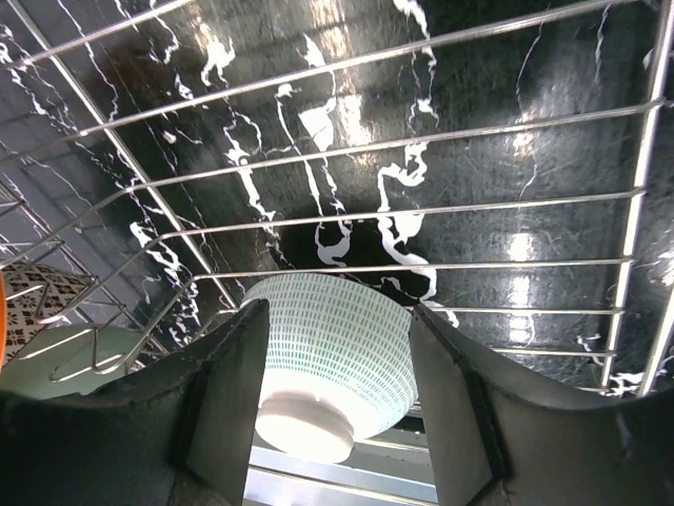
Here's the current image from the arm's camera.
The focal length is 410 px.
If I wanted my jaws lined up with the dish rack at 155,348, how far would I slide sideways? Report lengths in cm. -> 17.7 cm to the left
So how far away from us is the dish rack at 155,348 in this picture? Report lengths in cm. -> 39.6 cm
